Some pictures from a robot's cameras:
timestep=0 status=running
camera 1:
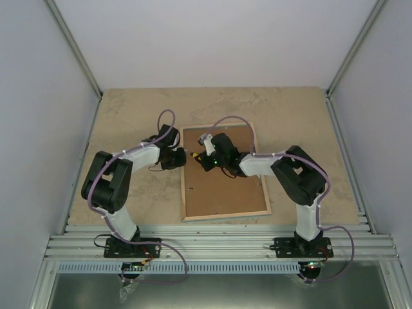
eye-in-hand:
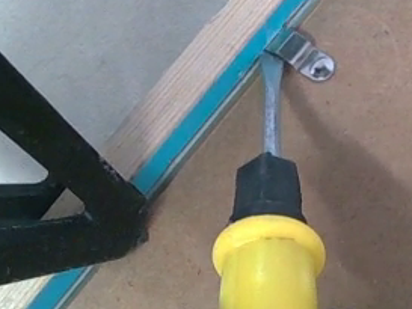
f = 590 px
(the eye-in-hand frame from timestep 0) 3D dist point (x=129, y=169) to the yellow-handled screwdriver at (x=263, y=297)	0.073 m
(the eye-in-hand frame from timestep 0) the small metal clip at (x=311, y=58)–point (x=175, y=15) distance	0.055 m
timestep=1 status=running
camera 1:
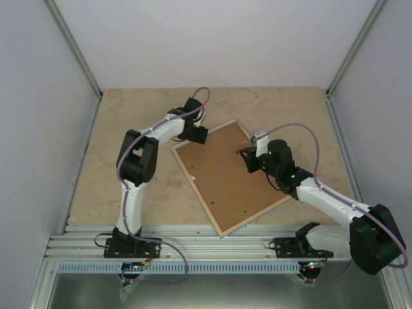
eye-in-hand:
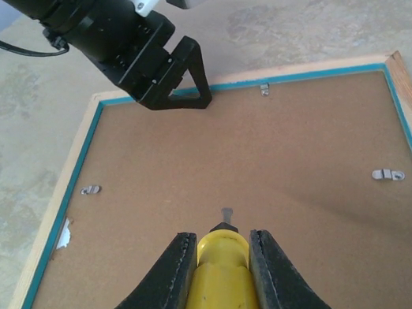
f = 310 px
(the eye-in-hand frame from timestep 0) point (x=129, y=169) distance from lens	0.152 m
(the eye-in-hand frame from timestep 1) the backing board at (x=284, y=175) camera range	0.257 m
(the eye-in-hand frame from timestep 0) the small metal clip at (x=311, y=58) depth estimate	0.147 m
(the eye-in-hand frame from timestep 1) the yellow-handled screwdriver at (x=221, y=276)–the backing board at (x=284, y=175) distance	0.192 m
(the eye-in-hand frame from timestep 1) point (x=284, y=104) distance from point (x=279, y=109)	0.007 m
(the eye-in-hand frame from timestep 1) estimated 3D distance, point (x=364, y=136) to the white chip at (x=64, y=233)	0.278 m
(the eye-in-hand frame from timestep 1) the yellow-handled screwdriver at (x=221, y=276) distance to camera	0.076 m
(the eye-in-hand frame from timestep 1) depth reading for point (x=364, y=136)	0.253 m
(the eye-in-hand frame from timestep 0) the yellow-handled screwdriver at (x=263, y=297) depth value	0.087 m
